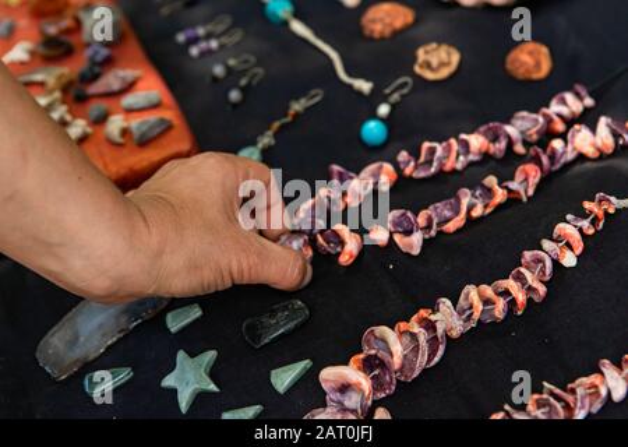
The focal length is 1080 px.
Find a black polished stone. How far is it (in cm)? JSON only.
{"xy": [275, 323], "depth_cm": 55.7}
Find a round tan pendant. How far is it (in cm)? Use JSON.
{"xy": [529, 62], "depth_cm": 66.8}
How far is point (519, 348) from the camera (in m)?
0.539
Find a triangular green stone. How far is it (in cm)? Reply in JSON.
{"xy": [103, 380], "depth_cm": 54.8}
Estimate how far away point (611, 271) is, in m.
0.556
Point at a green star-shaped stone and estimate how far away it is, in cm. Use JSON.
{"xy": [191, 377], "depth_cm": 54.3}
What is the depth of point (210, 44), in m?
0.761
